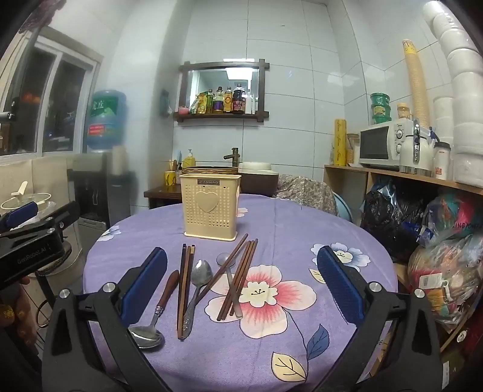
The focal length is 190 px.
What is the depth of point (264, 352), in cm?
14.7
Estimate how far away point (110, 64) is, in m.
0.933
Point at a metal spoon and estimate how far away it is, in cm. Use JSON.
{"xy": [202, 274], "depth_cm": 27.3}
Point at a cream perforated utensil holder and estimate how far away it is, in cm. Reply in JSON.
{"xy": [210, 196], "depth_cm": 41.9}
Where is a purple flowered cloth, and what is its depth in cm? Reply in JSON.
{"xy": [292, 332], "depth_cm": 17.3}
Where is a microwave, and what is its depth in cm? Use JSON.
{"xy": [381, 140], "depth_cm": 77.8}
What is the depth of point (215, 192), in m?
0.416
